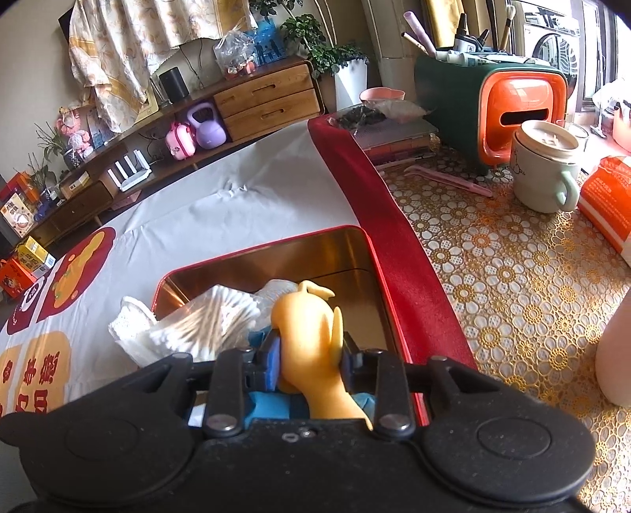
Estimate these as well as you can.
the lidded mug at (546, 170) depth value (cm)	20
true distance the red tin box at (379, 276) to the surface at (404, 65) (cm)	150
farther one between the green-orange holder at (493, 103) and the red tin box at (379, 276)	green-orange holder
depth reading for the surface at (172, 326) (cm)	17
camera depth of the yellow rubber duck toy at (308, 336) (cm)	14
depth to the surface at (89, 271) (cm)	40
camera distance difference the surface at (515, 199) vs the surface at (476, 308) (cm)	6
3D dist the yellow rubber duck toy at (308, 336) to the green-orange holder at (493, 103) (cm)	29
